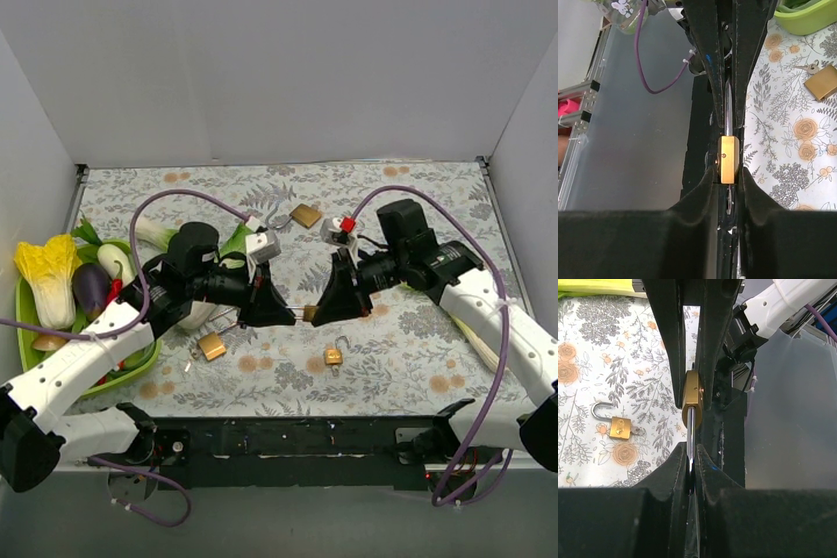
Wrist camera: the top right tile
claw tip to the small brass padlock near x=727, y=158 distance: 1 inch
